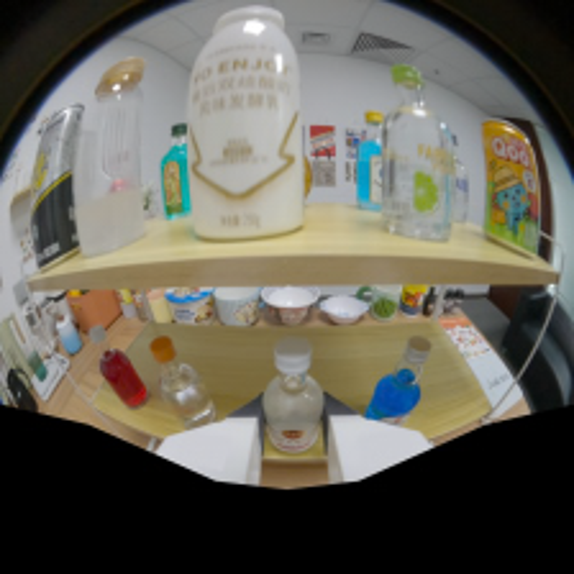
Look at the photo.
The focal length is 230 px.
Query: What's the distance to the point at column 429, row 298 from the camera position?
Result: 57.1 cm
Query: 3.8 cm: is the point at column 224, row 270 farther than that from the camera?
Result: yes
Query: Between the point at column 403, row 231 and the point at column 452, row 208, how far is it?
Result: 3.0 cm
Query: Find the difference in distance from the camera, the point at column 224, row 308 versus the point at column 101, row 262.
Result: 46.5 cm
Query: Find the distance between the point at column 452, row 208 and the camera.
Result: 7.8 cm
Query: Distance of the point at column 429, row 298 relative to the point at column 224, row 308?
Result: 58.0 cm
Query: What's the distance to the point at column 403, row 231 from the camera position?
Result: 8.9 cm
